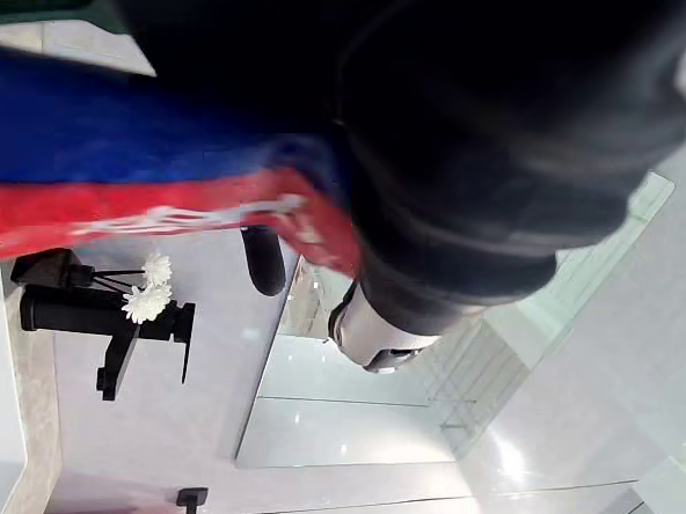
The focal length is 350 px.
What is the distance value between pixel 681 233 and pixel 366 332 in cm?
96.2

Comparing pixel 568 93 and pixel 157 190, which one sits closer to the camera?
pixel 568 93

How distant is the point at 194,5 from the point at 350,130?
0.035 meters

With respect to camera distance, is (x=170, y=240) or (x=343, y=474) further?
(x=343, y=474)

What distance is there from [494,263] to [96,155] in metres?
0.084

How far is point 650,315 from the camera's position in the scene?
81.7cm

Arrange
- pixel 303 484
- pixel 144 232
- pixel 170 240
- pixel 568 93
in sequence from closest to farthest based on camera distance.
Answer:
pixel 568 93
pixel 144 232
pixel 170 240
pixel 303 484

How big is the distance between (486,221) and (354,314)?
0.241ft

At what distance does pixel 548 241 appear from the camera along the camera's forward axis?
7.0cm

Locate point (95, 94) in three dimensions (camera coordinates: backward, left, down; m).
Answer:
(-0.073, 0.048, -0.032)

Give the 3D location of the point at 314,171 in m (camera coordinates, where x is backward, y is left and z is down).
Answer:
(-0.084, 0.006, -0.020)

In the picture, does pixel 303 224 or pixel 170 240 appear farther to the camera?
pixel 170 240

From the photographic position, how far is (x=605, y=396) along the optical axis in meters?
0.925

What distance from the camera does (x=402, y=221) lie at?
0.228 feet

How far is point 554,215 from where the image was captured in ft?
0.212

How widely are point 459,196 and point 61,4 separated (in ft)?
0.469

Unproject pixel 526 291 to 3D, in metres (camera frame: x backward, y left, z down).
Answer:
(-0.075, -0.041, 0.008)

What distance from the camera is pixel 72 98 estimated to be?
0.241 feet

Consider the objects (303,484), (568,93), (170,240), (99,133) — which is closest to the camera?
(568,93)

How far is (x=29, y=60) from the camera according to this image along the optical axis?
7.3cm

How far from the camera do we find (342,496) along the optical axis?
92.3cm

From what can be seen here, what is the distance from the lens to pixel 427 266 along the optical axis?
0.241 feet

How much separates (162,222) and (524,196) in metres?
0.085
